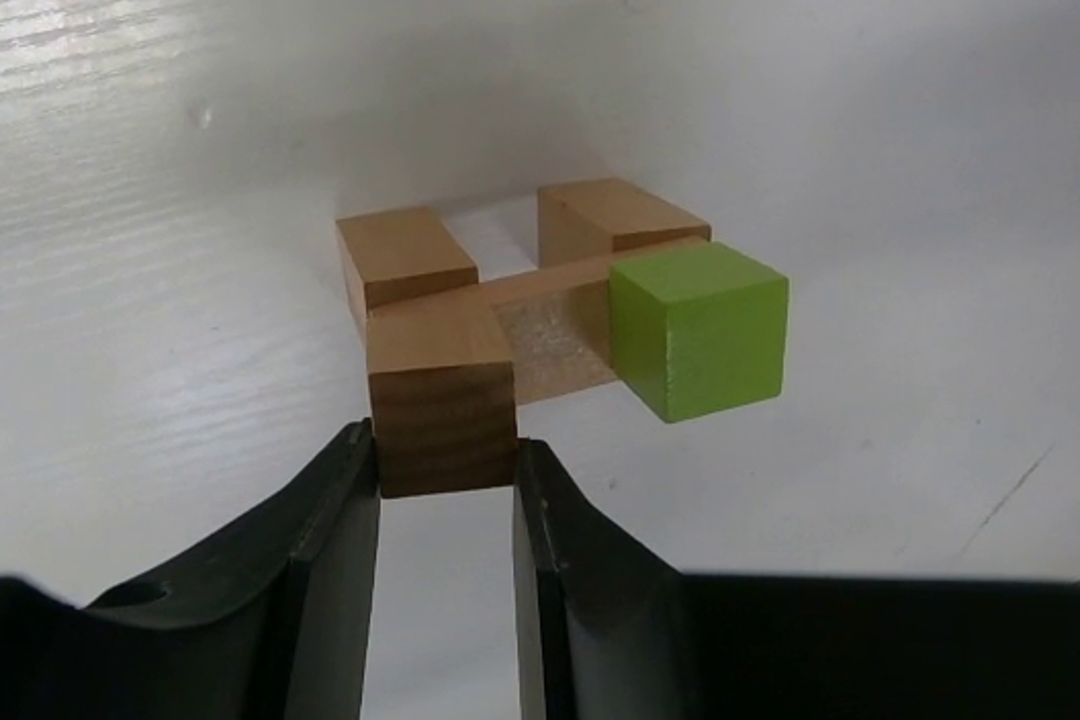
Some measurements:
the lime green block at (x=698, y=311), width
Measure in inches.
1.3in
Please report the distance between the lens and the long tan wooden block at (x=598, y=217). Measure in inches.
7.3in
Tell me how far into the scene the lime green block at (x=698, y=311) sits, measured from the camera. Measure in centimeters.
14.2cm
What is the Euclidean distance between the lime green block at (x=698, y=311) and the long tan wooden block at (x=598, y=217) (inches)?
2.0in
